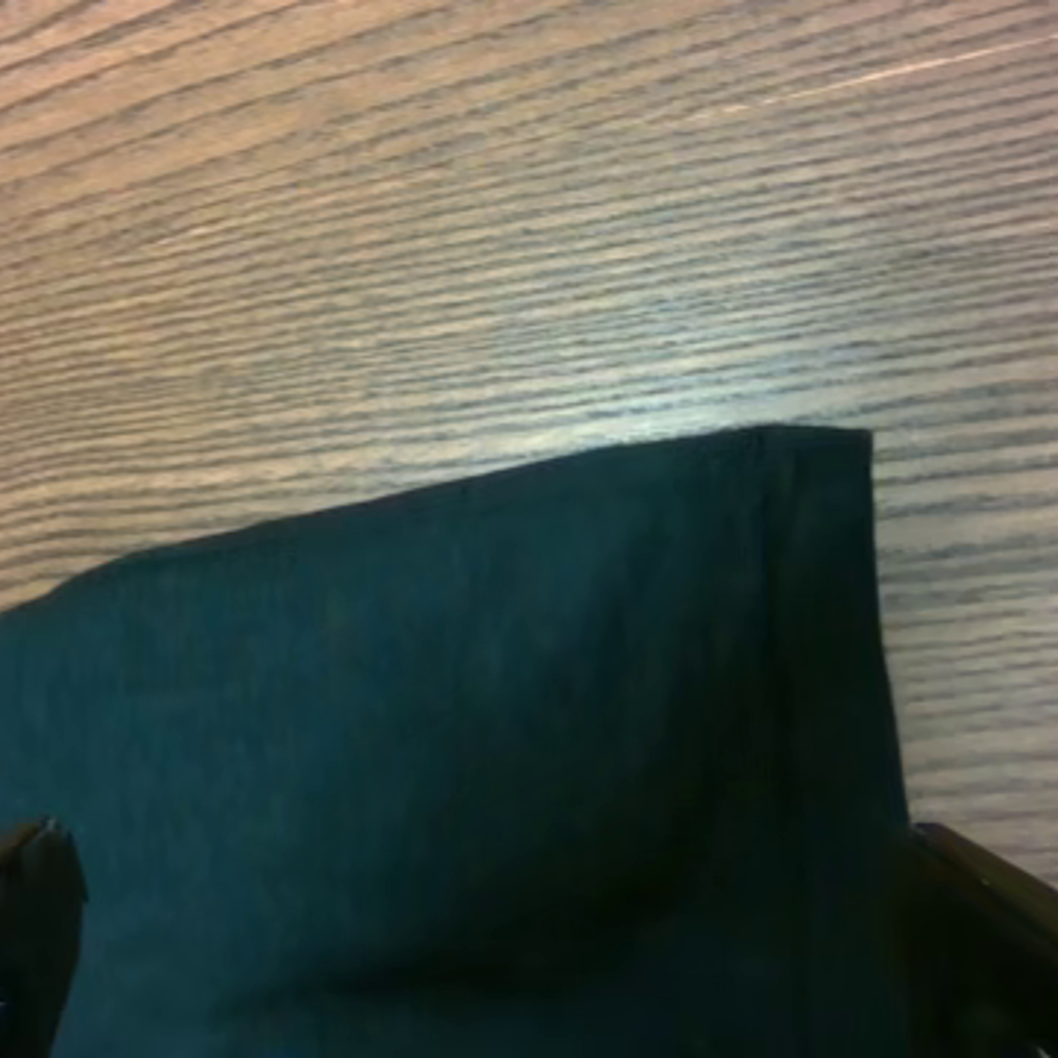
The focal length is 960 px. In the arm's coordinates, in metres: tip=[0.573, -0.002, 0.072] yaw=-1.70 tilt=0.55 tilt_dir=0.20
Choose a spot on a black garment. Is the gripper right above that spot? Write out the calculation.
Black garment: pixel (448, 736)
Going straight down, the gripper lands at: (556, 768)
Offset right in the image ≈ -0.019 m
Offset up in the image ≈ 0.006 m
Image right, in the arm's axes = (cos(yaw), sin(yaw)) = (cos(-1.70), sin(-1.70)) = (-0.129, -0.992)
Image up, in the arm's axes = (-sin(yaw), cos(yaw)) = (0.992, -0.129)
Move = offset right · image right + offset up · image up = -0.019 · (-0.129, -0.992) + 0.006 · (0.992, -0.129) = (0.008, 0.018) m
New position = tip + move = (0.573, -0.002) + (0.008, 0.018) = (0.581, 0.016) m
Length of the move = √(0.008² + 0.018²) = 0.01970 m
Lined up (within 0.02 m)? 0.01970 < 0.02, so yes
